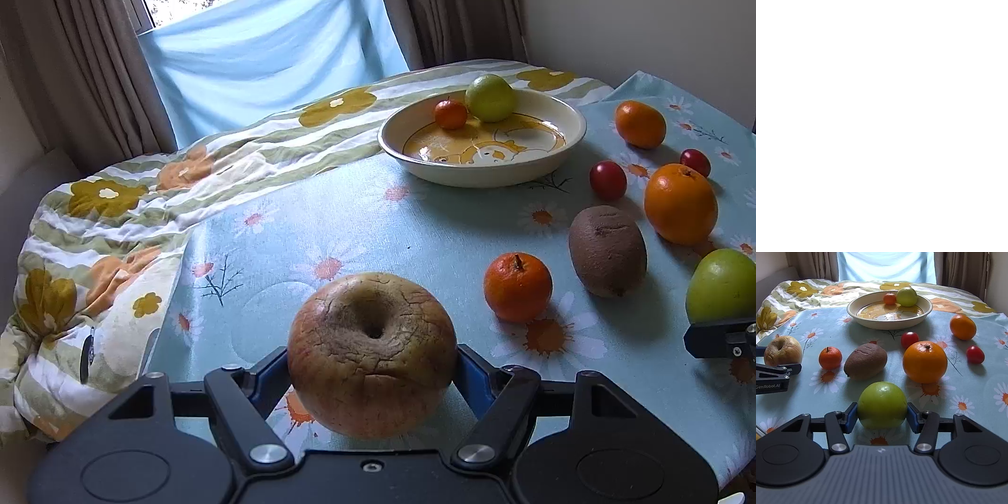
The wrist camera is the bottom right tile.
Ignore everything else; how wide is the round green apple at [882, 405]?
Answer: Roughly 4.3 cm
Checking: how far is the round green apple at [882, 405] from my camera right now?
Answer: Roughly 11.4 cm
